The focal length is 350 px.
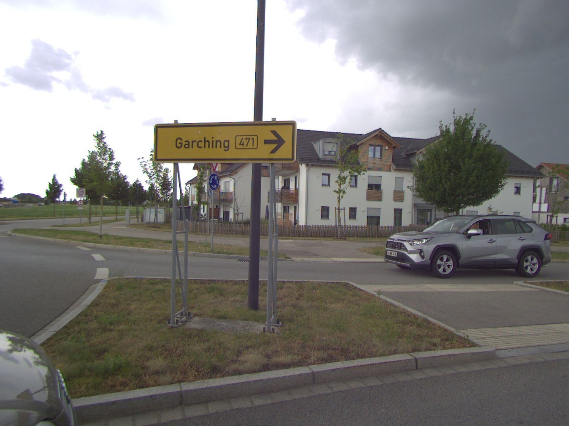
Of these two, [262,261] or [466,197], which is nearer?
[262,261]

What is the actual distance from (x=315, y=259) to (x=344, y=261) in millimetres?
920

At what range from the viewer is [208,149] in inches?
160

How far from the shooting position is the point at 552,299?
6606mm

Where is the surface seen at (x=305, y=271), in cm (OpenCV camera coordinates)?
(53, 144, 902)

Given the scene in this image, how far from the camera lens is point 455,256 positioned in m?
9.29

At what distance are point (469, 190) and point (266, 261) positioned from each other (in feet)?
41.2

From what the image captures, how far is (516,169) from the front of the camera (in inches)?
1468

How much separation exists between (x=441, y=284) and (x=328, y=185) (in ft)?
81.6

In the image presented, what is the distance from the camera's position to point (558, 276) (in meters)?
8.86

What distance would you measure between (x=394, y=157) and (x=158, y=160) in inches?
1298

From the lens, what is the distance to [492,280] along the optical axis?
327 inches

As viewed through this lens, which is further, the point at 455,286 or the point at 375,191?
the point at 375,191

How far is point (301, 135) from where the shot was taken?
3914 mm

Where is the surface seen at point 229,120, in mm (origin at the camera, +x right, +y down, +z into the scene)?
(-637, -1027, 4042)

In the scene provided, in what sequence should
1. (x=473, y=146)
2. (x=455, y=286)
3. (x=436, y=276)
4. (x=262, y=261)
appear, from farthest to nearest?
1. (x=473, y=146)
2. (x=262, y=261)
3. (x=436, y=276)
4. (x=455, y=286)

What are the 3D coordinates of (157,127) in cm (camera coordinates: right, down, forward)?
(-154, -99, 417)

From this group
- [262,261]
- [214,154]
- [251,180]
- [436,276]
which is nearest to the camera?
[214,154]

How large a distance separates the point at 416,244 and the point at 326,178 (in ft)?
76.3

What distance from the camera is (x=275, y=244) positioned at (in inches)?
651

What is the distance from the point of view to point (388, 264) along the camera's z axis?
10.8 meters

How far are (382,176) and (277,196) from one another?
10.1m

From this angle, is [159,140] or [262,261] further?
[262,261]
